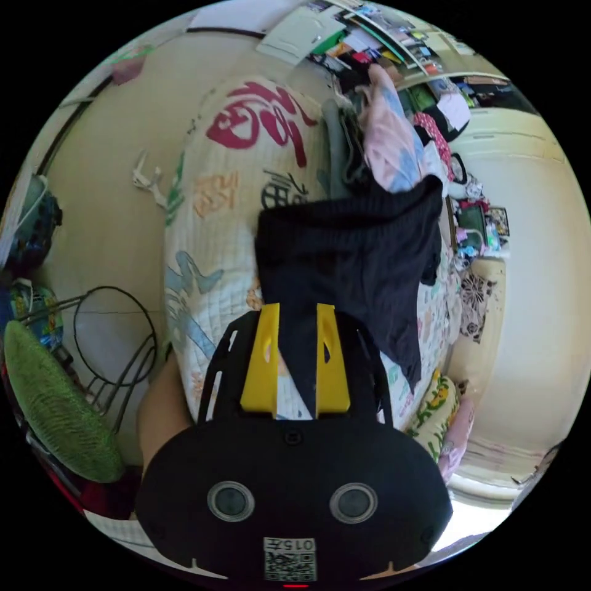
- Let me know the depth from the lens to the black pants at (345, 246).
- 21.4 centimetres, roughly.
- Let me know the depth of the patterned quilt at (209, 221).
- 18.2 centimetres, roughly.
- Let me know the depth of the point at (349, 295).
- 25.7 centimetres, roughly.
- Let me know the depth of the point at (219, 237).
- 18.4 centimetres, roughly.
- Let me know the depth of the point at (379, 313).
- 34.7 centimetres, roughly.
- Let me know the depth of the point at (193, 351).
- 19.5 centimetres, roughly.
